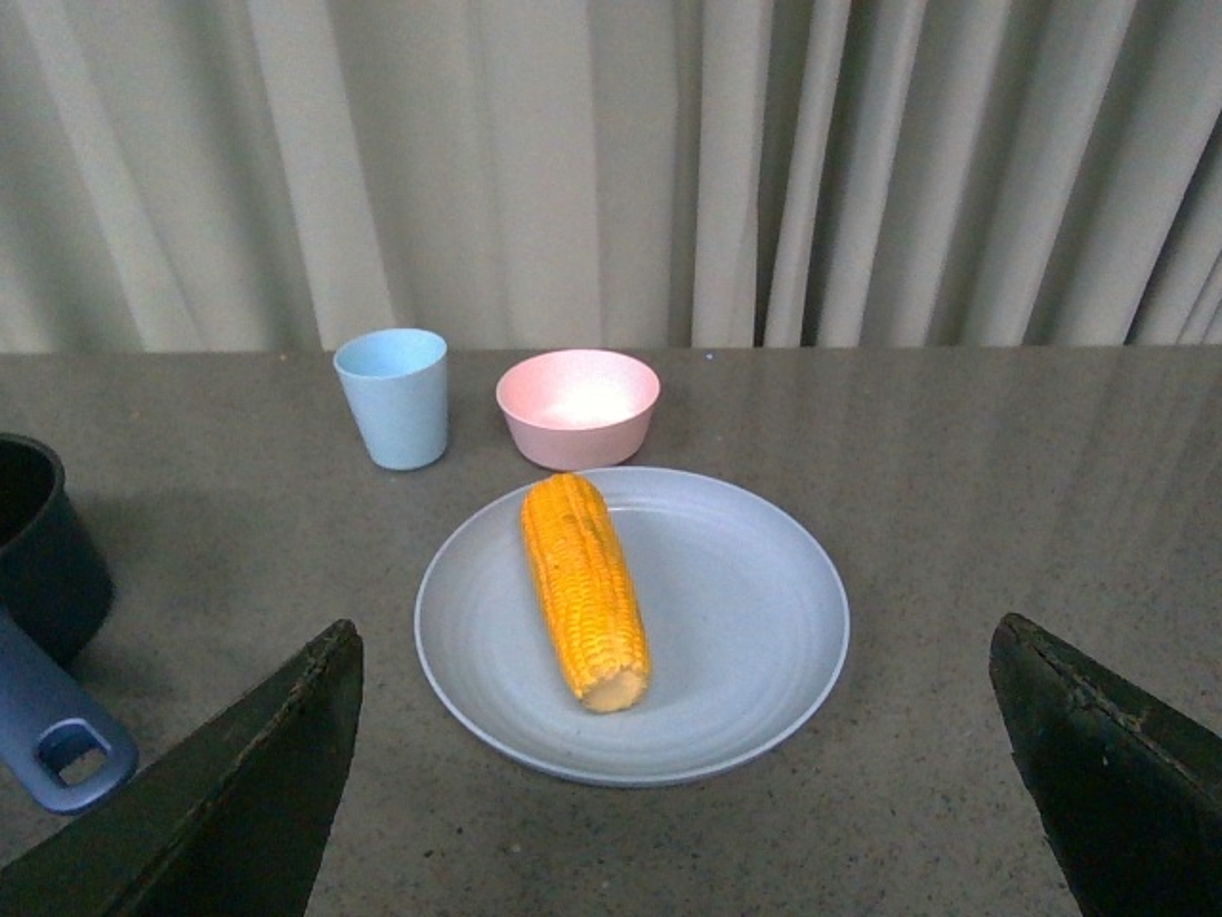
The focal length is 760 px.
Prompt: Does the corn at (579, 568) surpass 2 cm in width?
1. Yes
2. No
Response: 1.

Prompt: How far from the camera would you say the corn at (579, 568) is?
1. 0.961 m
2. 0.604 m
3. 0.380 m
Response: 3.

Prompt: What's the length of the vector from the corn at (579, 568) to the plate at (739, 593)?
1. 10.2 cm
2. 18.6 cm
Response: 1.

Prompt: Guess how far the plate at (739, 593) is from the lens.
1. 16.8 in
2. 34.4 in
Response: 1.

